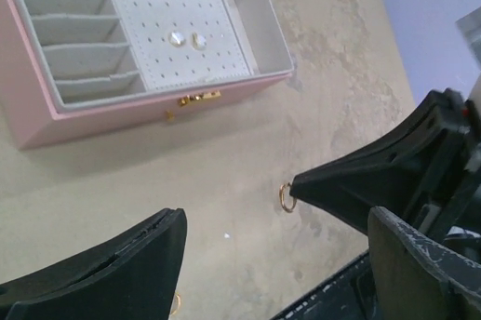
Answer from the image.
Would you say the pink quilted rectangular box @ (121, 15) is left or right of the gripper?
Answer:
Looks like left.
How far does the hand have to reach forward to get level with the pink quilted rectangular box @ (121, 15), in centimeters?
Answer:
Roughly 17.8 centimeters ahead of the tips.
